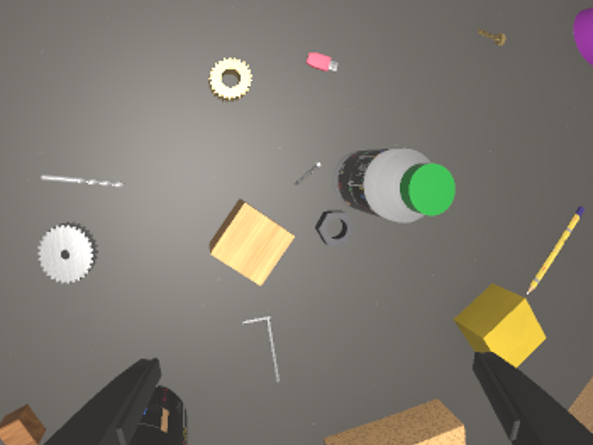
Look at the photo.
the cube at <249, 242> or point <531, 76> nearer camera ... cube at <249, 242>
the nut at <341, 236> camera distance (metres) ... 0.38
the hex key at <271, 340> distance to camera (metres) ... 0.38
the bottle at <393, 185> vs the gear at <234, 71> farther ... gear
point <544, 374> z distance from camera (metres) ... 0.45
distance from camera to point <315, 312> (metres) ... 0.39
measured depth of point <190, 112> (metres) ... 0.35
